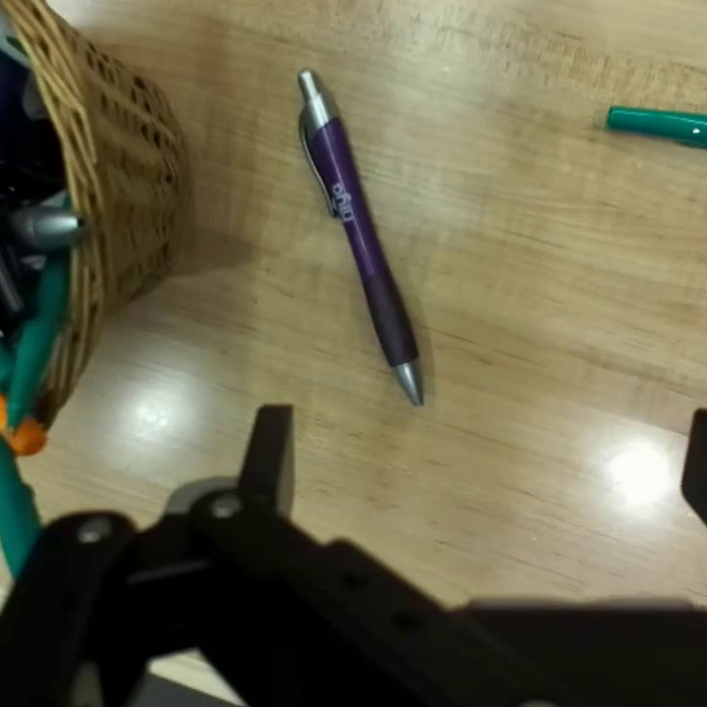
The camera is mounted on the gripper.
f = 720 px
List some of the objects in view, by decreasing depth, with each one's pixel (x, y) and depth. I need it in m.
1. purple pen: [323, 135]; 0.273 m
2. green pen: [32, 352]; 0.172 m

